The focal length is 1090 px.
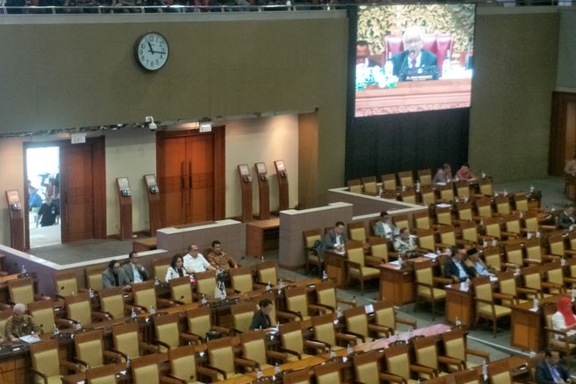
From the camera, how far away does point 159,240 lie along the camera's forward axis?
1712 cm

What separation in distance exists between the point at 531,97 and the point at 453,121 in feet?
9.11

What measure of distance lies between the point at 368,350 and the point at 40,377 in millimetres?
3854

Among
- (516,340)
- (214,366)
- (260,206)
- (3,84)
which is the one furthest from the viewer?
(260,206)

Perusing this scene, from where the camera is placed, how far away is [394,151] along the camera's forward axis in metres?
24.3

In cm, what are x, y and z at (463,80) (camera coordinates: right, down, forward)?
(402, -256, 2512)

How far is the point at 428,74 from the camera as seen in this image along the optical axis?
79.4 ft

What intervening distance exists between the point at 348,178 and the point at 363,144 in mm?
821

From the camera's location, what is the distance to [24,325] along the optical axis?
13268mm

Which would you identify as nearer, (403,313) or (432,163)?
(403,313)

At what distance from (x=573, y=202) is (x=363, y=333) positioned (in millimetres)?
11471

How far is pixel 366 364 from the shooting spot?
12.5 m

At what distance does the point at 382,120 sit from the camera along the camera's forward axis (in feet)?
78.4

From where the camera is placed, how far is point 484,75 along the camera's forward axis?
84.4ft

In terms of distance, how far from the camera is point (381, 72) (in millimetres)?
23505

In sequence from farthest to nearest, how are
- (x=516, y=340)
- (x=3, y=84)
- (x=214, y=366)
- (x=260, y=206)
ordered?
1. (x=260, y=206)
2. (x=3, y=84)
3. (x=516, y=340)
4. (x=214, y=366)

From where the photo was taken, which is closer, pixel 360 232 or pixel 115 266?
pixel 115 266

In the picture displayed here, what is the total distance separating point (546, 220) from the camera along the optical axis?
21045 mm

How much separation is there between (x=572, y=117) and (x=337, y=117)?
24.4ft

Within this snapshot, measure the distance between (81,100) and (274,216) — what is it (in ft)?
18.5

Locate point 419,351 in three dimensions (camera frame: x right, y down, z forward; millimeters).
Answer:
(1574, 1907, 13057)

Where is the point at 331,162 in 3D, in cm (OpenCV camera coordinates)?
(93, -63, 2333)
